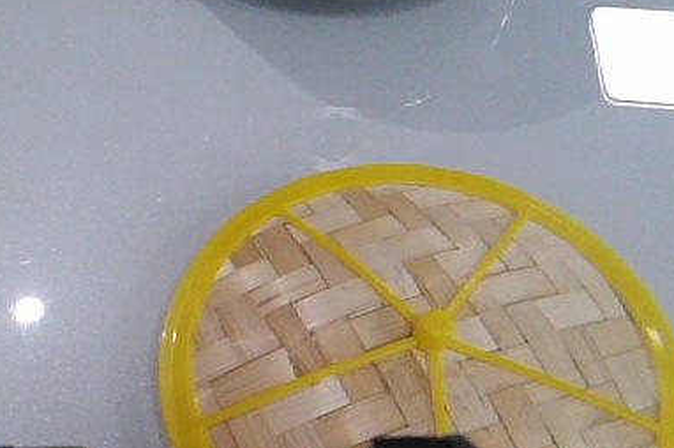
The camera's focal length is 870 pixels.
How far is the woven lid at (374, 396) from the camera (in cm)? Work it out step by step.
Physical size ≈ 22.1 cm
Opposite edges: (169, 446), (668, 326)
Size in pixels = √((668 − 169)² + (446 − 326)²) = 513 px
Distance from the camera = focal length × physical size / size in pixels = 870 × 22.1 / 513 = 37.5 cm
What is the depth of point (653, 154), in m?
0.46
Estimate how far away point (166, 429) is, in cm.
35.1
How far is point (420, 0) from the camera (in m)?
0.52
